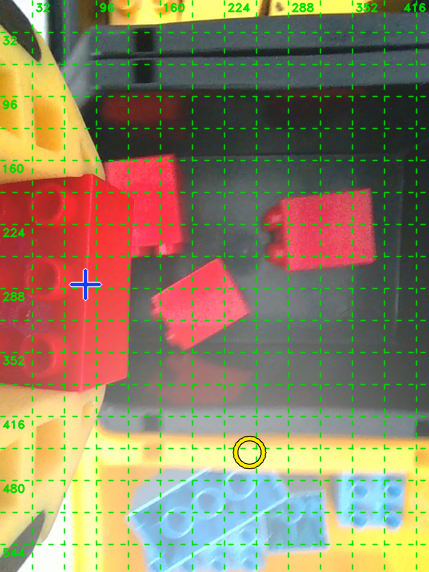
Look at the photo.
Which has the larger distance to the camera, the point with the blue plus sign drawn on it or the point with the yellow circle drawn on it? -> the point with the yellow circle drawn on it
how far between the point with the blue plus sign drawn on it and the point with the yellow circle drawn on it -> 82 mm
